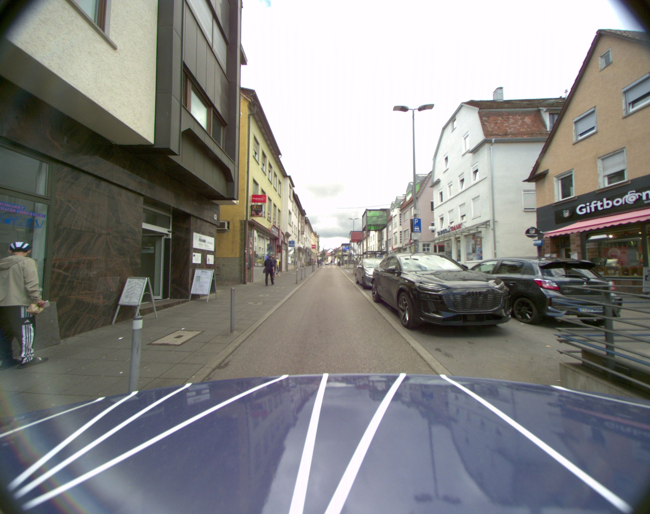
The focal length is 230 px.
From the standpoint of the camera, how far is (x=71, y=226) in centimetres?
420

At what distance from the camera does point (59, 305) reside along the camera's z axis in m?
4.01

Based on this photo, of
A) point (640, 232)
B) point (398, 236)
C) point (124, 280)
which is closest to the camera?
point (124, 280)

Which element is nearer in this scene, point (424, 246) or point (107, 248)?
point (107, 248)

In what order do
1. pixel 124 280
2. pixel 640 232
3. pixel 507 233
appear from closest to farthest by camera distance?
pixel 124 280 → pixel 640 232 → pixel 507 233

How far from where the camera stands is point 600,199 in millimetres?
10365

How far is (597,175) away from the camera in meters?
10.5

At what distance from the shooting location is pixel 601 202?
408 inches

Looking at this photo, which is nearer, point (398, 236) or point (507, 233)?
point (507, 233)

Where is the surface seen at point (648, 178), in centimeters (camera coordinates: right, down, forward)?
(1241, -310, 878)

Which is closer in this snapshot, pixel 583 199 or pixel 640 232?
pixel 640 232

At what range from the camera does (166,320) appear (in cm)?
594

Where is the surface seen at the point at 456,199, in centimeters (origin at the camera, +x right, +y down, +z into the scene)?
(1270, -584, 2221)

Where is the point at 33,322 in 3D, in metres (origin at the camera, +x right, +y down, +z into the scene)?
(-3.98, 0.86, 3.11)

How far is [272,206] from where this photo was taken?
18638 mm

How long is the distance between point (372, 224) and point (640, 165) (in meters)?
13.2

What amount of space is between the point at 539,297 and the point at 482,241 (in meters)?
16.5

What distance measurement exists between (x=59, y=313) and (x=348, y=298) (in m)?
7.86

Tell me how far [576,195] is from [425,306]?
13537mm

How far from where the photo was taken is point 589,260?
11049 mm

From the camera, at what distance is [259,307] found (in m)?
7.92

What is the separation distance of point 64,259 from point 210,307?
397cm

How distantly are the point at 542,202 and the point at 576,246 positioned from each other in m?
3.20
